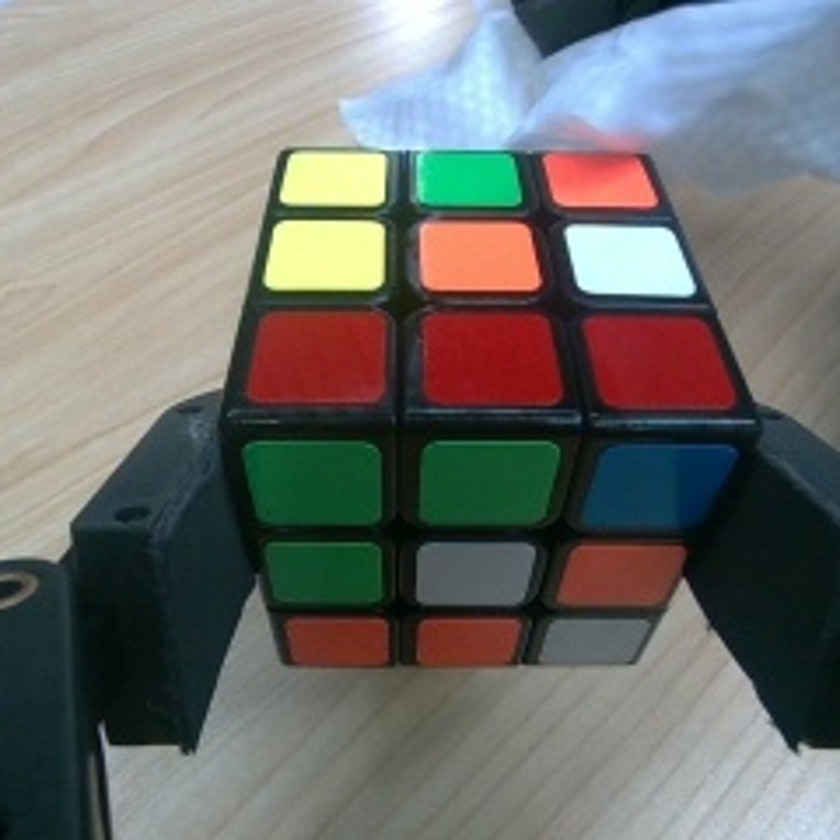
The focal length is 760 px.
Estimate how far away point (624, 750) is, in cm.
15.4
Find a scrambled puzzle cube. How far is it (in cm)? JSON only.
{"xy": [488, 425], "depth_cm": 7.2}
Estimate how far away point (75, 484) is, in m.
0.192
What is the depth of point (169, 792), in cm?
14.9
